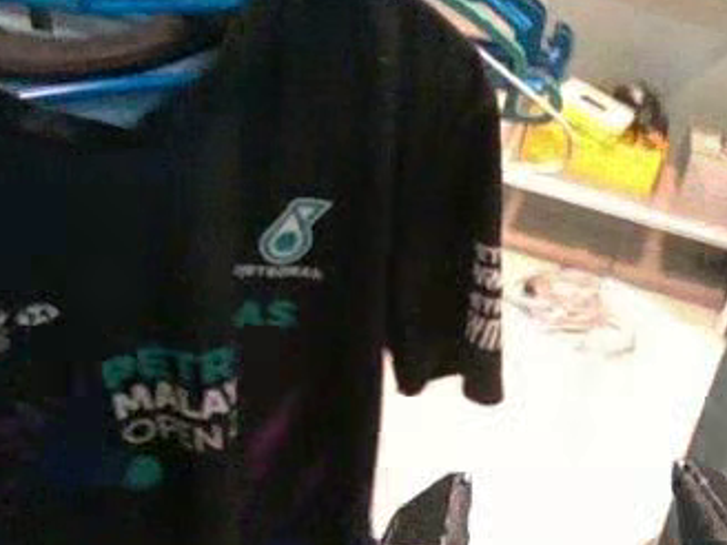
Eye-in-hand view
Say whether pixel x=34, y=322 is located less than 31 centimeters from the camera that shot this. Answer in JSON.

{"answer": false}

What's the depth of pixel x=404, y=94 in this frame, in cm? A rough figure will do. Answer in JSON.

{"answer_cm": 47}

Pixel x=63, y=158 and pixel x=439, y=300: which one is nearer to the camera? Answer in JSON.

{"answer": "pixel x=63, y=158"}

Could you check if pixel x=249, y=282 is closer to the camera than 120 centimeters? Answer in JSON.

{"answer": true}

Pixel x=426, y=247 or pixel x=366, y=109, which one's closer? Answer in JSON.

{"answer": "pixel x=366, y=109"}

